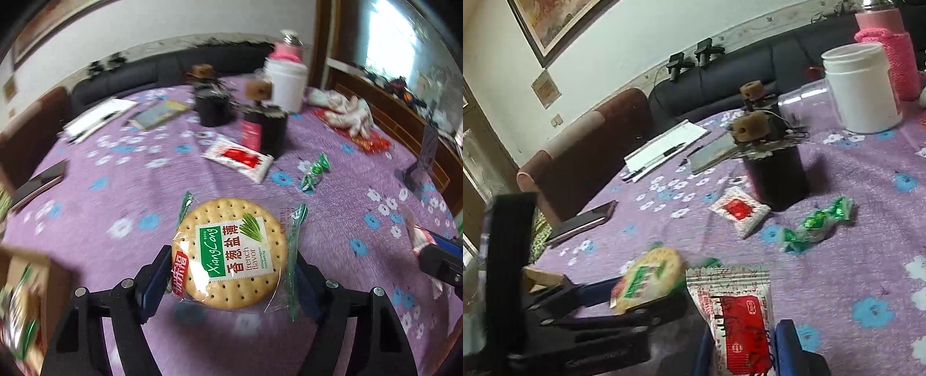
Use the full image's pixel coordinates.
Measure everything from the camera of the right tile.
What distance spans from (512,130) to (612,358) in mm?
3560

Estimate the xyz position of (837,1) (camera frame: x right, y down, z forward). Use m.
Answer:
(0.648, -0.987, 1.203)

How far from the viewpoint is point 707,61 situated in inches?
61.75

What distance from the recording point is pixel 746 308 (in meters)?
0.111

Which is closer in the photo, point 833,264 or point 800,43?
point 833,264

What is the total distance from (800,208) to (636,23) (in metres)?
1.904

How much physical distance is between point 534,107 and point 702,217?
288.2 cm

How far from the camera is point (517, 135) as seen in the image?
9.708 feet

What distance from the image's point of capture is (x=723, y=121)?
2.135ft

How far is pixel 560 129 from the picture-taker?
102.66 inches

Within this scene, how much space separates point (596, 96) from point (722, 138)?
6.462 ft

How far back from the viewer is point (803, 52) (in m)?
1.235

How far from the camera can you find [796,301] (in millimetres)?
191

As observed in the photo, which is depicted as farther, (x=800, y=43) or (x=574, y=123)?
(x=574, y=123)

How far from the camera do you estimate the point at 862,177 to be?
0.247 meters

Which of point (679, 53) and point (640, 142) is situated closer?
point (679, 53)

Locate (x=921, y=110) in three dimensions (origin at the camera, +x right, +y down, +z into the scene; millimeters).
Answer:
(291, -122, 314)
